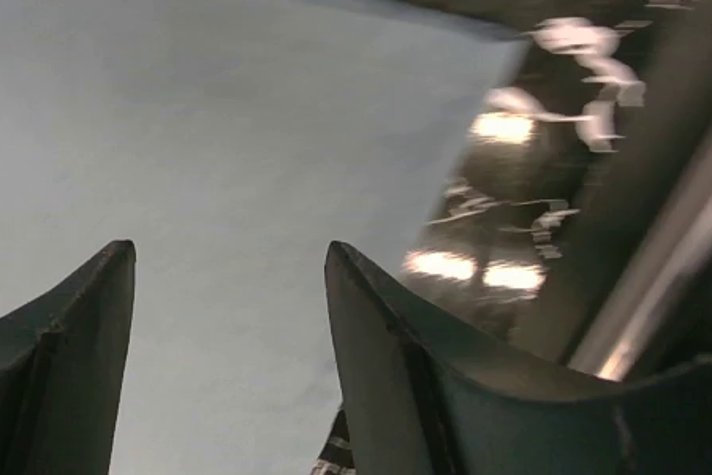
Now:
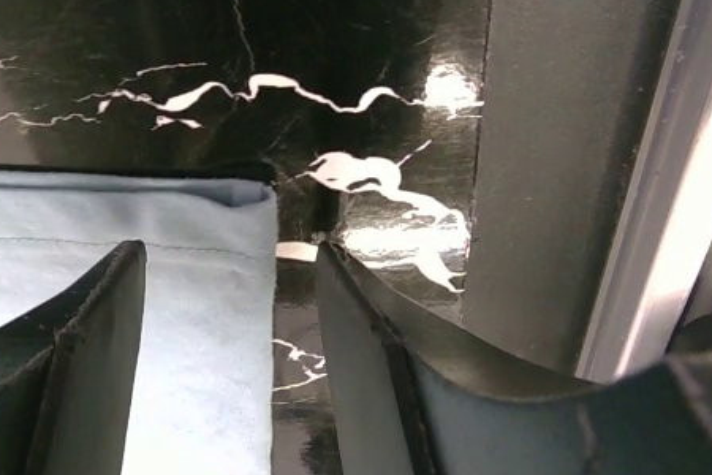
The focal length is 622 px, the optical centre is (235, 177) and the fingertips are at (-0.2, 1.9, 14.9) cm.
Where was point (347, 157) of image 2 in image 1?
[582, 22]
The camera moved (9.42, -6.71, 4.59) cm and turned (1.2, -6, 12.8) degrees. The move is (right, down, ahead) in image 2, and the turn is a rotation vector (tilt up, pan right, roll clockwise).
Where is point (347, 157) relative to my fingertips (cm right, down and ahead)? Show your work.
In image 1: (582, 22)
Lens distortion: small
With the camera's turn undone = (582, 22) rotated by (-1.2, 6, -12.8) degrees = (624, -58)
Shift in x = 624 - 347 = 277 px
Pixels from centre = 624 - 235 = 389 px
Depth = (focal length × move right - pixels from centre × move ahead) / shift = (622 × 9.42 - 389 × 4.59) / 277 = (5859.24 - 1785.51) / 277 = 4073.73 / 277 = 14.7 cm
Right of the camera = (x - centre x) × depth / focal length = (347 - 235) × 14.7 / 622 = 2.6 cm
Down from the camera = (y - centre y) × depth / focal length = (157 - 177) × 14.7 / 622 = -0.5 cm
Offset = (right, down, depth) - fingertips = (2.6, -0.5, 14.7) - (-0.2, 1.9, 14.9) = (2.8, -2.4, -0.2) cm
If I closed now, would that point be between the fingertips? no
